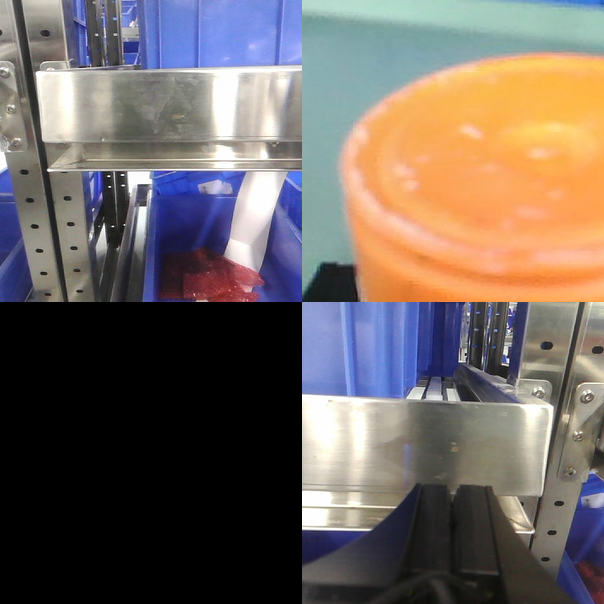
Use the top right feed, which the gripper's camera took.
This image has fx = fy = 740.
**Question:** Find the distance between the orange capacitor located at (541, 209) and the camera.
**Answer:** 7.3 cm.

**Question:** what is distance between the spot at pixel (332, 229) and the orange capacitor located at (541, 209)
**Answer:** 21.2 cm.

**Question:** Depth reading at the spot at pixel (552, 250)?
**Answer:** 6.7 cm.

**Question:** Quick one: depth of the spot at pixel (332, 229)?
**Answer:** 27.7 cm.

**Question:** depth check: the spot at pixel (434, 265) beyond the spot at pixel (385, 74)? (Y/N)
**Answer:** N.

**Question:** distance from camera to the spot at pixel (547, 118)?
**Answer:** 8.6 cm.

